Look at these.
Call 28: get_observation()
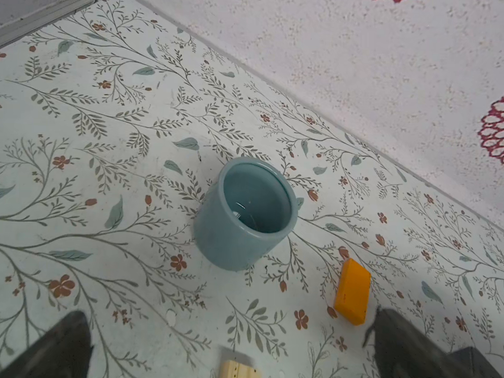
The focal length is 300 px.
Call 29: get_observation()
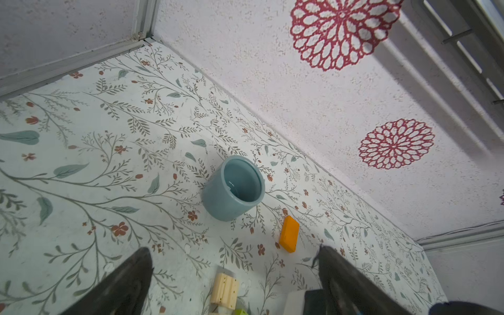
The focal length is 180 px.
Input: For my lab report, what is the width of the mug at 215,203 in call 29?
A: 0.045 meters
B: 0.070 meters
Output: B
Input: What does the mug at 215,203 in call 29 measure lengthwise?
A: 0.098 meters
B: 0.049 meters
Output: A
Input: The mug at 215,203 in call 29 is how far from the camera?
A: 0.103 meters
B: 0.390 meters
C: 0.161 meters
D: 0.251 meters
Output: D
